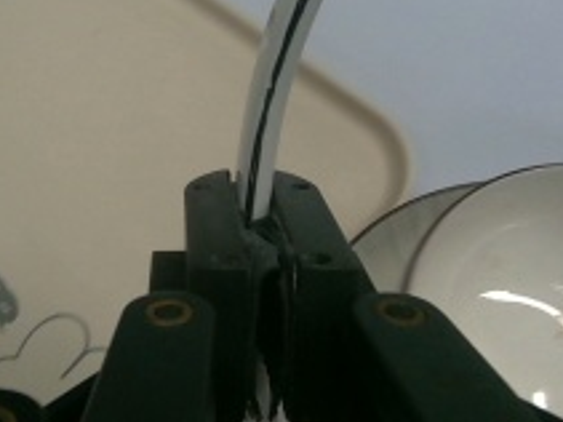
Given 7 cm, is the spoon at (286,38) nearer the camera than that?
nope
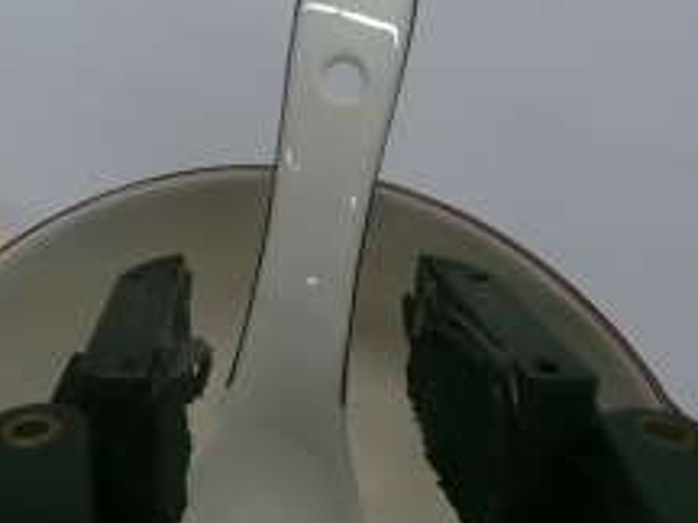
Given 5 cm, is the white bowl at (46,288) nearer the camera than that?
nope
